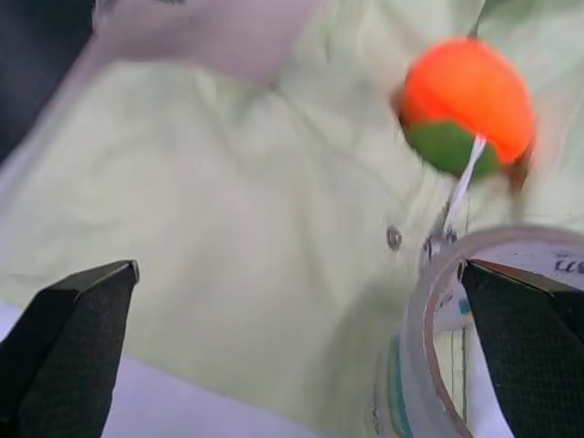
[INFO] greater camera distance (the spot at (x=91, y=397), the spot at (x=489, y=305)): The spot at (x=489, y=305).
[INFO] the spot at (x=68, y=115) distance from viewpoint: 214 mm.
[INFO] the spot at (x=120, y=315) to the spot at (x=506, y=353) straight line: 74 mm.
[INFO] camera range to the spot at (x=168, y=213): 190 mm.
[INFO] viewer distance to the spot at (x=120, y=315): 92 mm.
[INFO] more distant of the spot at (x=337, y=372) / the spot at (x=506, y=353): The spot at (x=337, y=372).
[INFO] the spot at (x=489, y=305) → the spot at (x=91, y=397) length: 76 mm.
